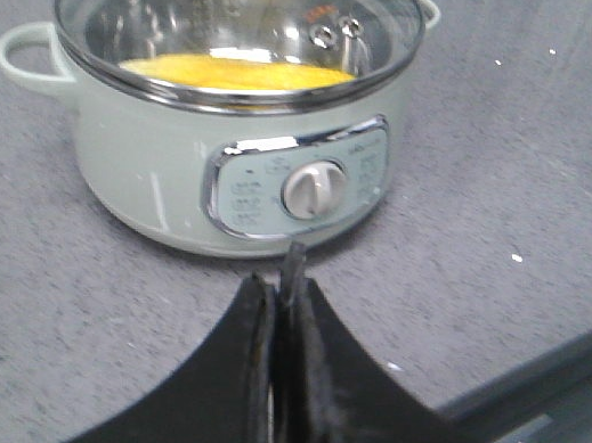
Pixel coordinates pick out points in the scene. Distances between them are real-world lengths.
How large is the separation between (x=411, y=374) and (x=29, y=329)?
0.760 ft

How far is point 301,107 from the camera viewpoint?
0.29m

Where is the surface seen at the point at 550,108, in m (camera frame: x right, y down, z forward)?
(0.250, -0.111, 0.554)

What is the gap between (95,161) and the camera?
35.2 centimetres

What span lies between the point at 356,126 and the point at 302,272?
0.664ft

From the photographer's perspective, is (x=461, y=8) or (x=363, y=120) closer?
(x=363, y=120)

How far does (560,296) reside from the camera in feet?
1.29

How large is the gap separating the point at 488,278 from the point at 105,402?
0.855 ft

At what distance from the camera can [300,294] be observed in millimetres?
113

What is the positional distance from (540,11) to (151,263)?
0.60m

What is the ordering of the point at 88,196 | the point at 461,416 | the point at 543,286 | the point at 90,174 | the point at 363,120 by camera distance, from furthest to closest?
the point at 88,196
the point at 543,286
the point at 90,174
the point at 461,416
the point at 363,120

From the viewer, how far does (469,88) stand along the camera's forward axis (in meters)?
0.57

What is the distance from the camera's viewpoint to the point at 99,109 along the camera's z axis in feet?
1.03

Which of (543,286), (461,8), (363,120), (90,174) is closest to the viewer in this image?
(363,120)

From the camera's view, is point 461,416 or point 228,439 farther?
point 461,416

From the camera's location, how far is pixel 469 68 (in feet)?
1.96

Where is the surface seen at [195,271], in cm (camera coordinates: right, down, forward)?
(-6.8, 3.4, 38.2)

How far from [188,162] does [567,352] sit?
0.875 feet

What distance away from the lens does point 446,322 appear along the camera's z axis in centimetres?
37.0

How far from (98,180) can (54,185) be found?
0.295 ft

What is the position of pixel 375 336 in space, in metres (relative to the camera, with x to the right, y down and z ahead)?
(0.050, 0.072, 0.358)

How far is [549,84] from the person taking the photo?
1.920 ft

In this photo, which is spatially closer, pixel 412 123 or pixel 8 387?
pixel 8 387
